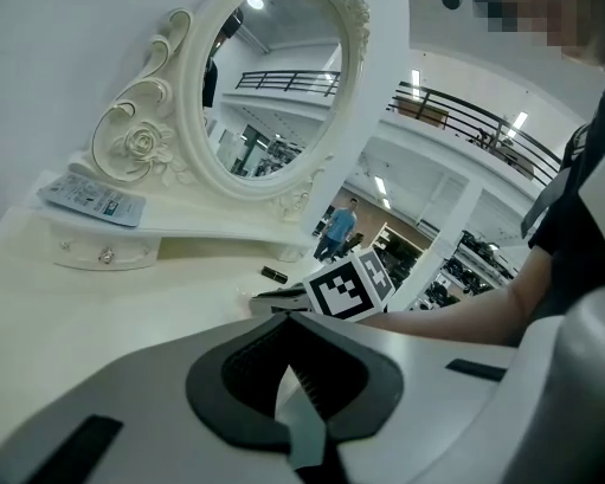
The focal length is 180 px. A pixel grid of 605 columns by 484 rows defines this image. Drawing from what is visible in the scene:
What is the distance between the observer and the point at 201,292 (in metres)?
0.290

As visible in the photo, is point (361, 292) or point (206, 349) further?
point (361, 292)

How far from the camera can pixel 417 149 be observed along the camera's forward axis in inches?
88.94

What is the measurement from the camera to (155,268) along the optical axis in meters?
0.262

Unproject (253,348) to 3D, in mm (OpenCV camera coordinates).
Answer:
(-21, 49, 74)

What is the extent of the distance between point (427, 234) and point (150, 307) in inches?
199.35

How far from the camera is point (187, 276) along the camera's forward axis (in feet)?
0.985

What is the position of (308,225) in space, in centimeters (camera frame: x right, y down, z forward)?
(3.0, -8.1, 87.7)

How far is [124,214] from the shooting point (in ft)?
0.598

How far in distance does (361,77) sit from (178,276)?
0.800 m

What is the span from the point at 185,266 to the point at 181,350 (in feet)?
1.027

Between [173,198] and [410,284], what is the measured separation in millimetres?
2830

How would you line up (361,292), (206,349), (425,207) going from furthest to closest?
(425,207) → (361,292) → (206,349)

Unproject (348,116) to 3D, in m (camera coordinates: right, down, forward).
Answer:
(0.181, -0.460, 0.571)

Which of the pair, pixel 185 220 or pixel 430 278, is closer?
pixel 185 220

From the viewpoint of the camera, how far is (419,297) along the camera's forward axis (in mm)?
2308

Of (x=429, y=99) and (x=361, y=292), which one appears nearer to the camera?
(x=361, y=292)

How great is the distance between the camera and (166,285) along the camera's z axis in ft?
0.818

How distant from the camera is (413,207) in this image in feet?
13.235

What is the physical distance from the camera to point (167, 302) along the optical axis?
0.228m

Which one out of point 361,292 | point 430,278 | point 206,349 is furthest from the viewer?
point 430,278

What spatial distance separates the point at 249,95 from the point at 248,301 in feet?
18.054

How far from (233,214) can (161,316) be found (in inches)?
12.93
